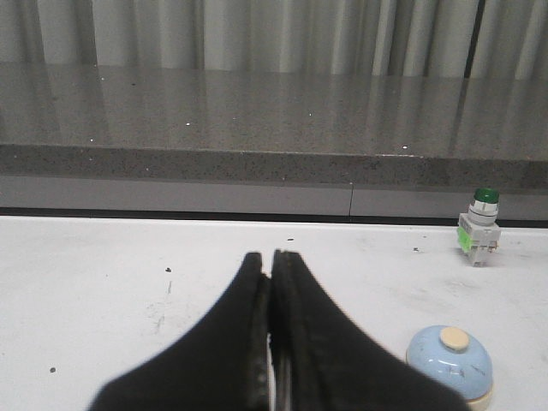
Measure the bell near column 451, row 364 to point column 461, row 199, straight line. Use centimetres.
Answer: 27.1 cm
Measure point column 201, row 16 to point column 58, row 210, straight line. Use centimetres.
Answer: 64.4 cm
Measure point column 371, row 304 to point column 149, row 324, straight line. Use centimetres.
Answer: 19.8 cm
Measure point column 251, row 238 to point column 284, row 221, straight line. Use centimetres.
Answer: 6.0 cm
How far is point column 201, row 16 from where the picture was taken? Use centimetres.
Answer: 99.5 cm
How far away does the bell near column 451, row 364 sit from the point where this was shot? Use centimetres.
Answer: 28.9 cm
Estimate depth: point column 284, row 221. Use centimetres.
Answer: 53.3 cm
